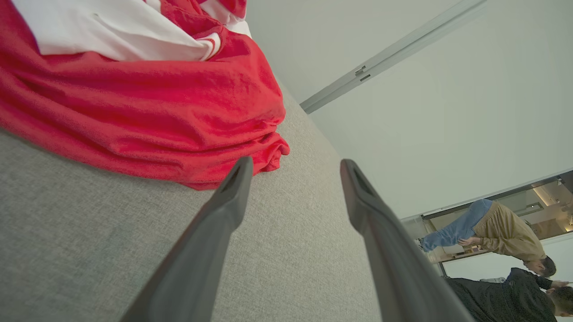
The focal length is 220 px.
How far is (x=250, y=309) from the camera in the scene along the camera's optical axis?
0.579 feet

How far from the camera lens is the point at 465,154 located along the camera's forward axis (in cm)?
86.2

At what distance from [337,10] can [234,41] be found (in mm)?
478

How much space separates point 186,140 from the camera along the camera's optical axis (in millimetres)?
149

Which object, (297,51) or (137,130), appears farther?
(297,51)

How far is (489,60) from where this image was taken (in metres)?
0.615

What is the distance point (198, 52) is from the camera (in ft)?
0.519

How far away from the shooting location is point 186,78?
152 mm

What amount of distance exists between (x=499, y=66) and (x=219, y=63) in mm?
855

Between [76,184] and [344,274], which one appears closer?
[76,184]

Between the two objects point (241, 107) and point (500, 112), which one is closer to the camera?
point (241, 107)

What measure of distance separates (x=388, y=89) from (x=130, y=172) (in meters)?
0.763

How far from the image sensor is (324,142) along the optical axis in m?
0.461

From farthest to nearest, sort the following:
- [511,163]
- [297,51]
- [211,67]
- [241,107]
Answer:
[511,163]
[297,51]
[241,107]
[211,67]

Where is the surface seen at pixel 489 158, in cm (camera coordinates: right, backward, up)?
(84.6, -86.9, -2.0)

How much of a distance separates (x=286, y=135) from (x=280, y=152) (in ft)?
0.259

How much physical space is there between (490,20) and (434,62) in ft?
0.525

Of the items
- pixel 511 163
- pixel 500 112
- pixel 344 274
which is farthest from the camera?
pixel 511 163

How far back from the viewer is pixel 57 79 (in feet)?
0.367

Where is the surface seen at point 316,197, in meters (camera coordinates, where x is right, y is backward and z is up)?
(0.046, -0.320, -0.064)

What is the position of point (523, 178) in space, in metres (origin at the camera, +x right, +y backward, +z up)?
(1.064, -0.918, -0.108)

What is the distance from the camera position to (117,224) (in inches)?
5.11

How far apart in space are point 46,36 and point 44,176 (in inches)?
2.97
